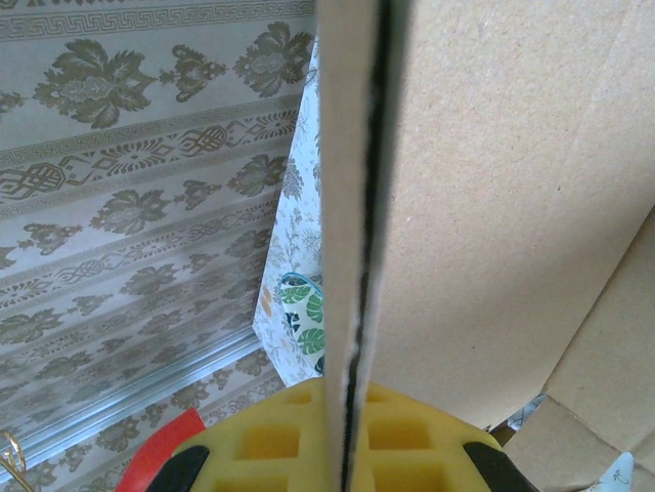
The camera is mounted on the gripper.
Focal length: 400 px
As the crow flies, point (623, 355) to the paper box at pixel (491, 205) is 0.145 metres.
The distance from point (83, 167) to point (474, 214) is 0.312 metres.
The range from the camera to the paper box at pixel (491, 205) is 0.117 metres.
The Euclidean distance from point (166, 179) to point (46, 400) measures 0.464 metres.
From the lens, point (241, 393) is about 0.805 metres away.
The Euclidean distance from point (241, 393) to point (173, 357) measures 0.155 metres.
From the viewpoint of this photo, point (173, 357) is 0.750 metres away.
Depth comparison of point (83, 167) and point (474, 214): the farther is point (83, 167).
